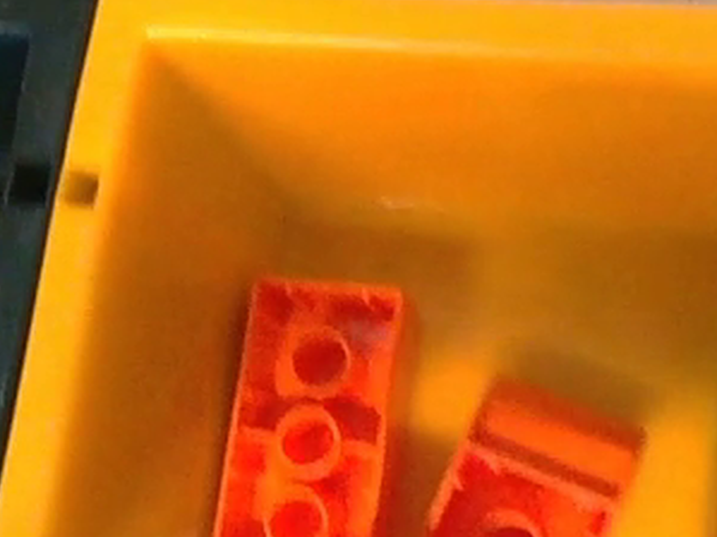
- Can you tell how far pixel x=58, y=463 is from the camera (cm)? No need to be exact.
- 14 cm.
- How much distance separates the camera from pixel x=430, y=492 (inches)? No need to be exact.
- Depth: 8 in.
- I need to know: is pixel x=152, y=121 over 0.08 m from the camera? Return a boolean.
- True
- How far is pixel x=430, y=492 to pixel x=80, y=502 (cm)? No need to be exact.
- The distance is about 8 cm.
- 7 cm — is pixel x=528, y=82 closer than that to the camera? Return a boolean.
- False
